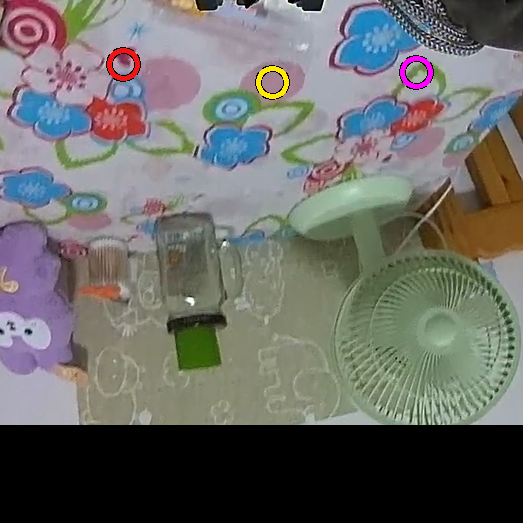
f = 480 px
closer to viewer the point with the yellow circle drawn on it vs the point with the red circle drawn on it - The point with the red circle drawn on it
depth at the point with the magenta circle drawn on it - 39.4 centimeters
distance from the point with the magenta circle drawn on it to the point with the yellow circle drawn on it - 13.2 centimeters
